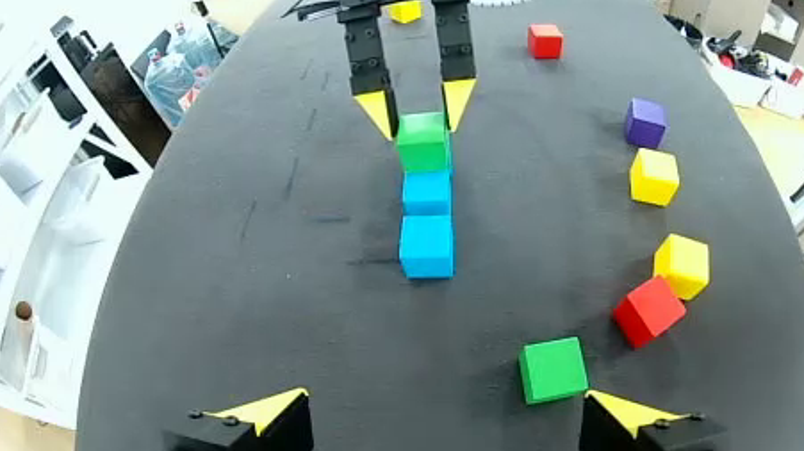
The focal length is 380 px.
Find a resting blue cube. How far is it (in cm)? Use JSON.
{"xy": [425, 234], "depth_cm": 23.0}
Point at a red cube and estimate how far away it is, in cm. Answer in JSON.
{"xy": [651, 309], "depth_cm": 19.3}
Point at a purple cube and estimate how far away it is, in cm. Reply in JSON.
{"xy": [648, 116], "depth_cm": 26.5}
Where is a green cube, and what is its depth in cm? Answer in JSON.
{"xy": [553, 366], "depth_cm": 18.6}
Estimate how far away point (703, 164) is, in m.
0.276
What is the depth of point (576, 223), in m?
0.258
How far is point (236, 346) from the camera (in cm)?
23.5
